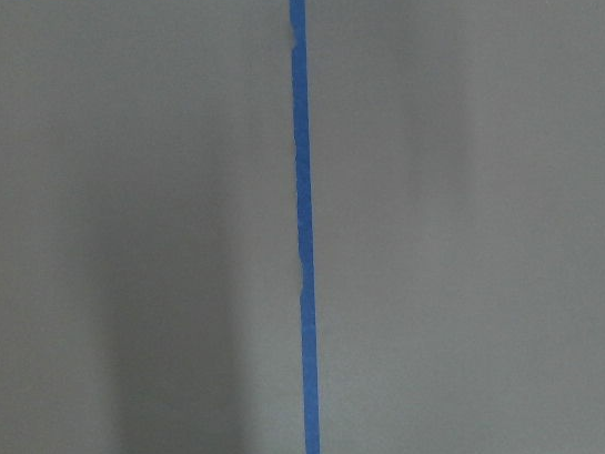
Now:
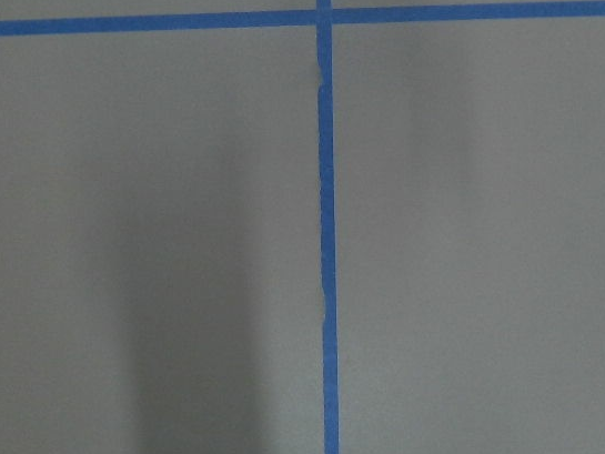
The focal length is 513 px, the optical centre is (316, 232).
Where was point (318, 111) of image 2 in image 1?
[292, 75]
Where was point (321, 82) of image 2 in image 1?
[295, 45]
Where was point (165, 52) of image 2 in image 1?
[134, 15]
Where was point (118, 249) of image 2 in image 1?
[88, 220]
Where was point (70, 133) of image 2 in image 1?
[36, 100]
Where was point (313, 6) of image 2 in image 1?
out of view
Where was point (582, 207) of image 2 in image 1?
[562, 171]
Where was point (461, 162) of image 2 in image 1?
[440, 127]
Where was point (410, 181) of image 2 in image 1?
[388, 147]
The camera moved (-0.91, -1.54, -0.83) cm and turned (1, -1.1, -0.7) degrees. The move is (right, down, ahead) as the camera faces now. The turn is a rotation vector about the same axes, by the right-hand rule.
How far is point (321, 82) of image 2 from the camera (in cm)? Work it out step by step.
In image 1: (295, 45)
Lens distortion: small
Without the rotation = (295, 45) rotated by (-1, 1.1, 0.7) degrees = (307, 55)
Parallax in y = 55 - 82 = -27 px
Pixels from centre = 55 - 232 = -177 px
Depth = (focal length · move down - pixels from centre · move ahead) / parallax = (513 · (-1.54) - (-177) · (-0.83)) / (-27) = (-790.02 - 146.91) / (-27) = -936.93 / (-27) = 34.7 cm
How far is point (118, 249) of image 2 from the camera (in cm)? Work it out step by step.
In image 1: (88, 220)
Lens distortion: small
Without the rotation = (88, 220) rotated by (-1, 1.1, 0.7) degrees = (100, 226)
Parallax in y = 226 - 249 = -23 px
Pixels from centre = 226 - 232 = -6 px
Depth = (focal length · move down - pixels from centre · move ahead) / parallax = (513 · (-1.54) - (-6) · (-0.83)) / (-23) = (-790.02 - 4.98) / (-23) = -795 / (-23) = 34.6 cm
